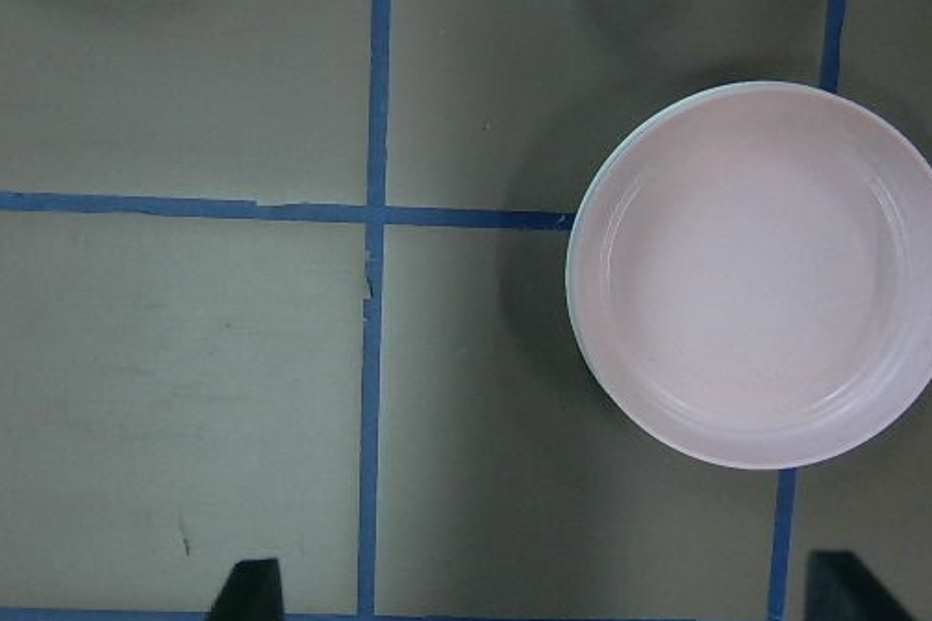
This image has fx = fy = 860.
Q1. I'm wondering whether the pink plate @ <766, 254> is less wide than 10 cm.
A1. no

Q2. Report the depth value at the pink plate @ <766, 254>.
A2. 47.2 cm

